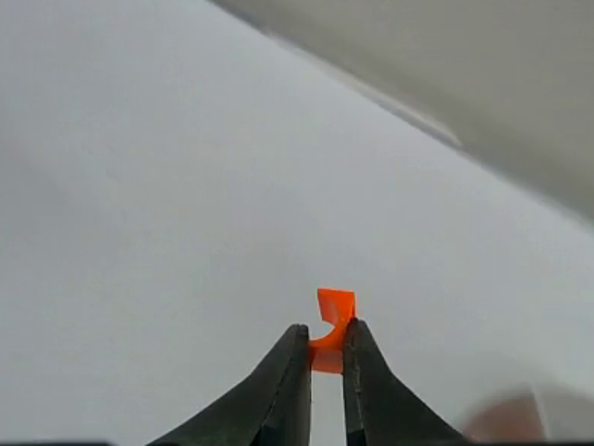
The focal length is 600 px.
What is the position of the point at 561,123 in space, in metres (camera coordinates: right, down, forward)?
(0.231, -0.087, 0.508)

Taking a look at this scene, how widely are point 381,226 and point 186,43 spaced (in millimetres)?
268

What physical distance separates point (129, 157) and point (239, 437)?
450 mm

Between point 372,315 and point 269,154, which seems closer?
point 372,315

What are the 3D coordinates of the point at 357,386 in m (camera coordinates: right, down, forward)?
(0.010, 0.027, 0.098)

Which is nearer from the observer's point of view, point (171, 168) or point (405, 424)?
point (405, 424)

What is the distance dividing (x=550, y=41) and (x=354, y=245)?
227 millimetres

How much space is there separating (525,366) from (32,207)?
384 mm

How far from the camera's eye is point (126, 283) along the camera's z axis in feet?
1.427

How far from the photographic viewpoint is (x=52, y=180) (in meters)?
0.485

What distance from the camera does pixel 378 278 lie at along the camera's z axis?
0.447 m

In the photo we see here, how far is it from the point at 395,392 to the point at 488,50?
0.475 m

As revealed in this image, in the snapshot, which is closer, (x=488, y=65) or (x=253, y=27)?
(x=488, y=65)

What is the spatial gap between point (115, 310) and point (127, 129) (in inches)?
6.70

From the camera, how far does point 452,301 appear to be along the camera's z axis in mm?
439

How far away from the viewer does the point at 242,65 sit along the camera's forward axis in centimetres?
57.4

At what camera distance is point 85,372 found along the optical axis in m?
0.396

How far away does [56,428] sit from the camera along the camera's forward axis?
0.374 meters

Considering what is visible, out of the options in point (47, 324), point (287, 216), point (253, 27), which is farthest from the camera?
point (253, 27)

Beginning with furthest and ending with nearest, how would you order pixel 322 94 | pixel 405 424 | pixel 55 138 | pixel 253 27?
pixel 253 27, pixel 322 94, pixel 55 138, pixel 405 424

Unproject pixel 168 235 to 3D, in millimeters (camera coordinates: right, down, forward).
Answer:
(-96, 10, 461)

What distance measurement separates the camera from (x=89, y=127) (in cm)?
51.8

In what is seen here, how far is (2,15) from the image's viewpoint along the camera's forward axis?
593 millimetres
